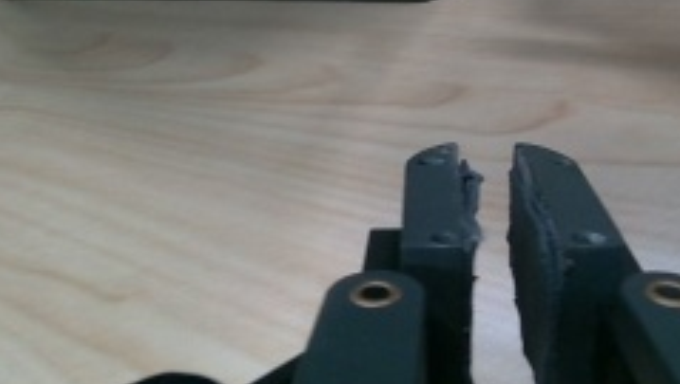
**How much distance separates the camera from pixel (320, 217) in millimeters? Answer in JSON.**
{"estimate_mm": 191}

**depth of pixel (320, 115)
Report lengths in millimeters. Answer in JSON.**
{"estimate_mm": 209}

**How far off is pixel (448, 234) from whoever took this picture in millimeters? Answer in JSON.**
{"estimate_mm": 80}

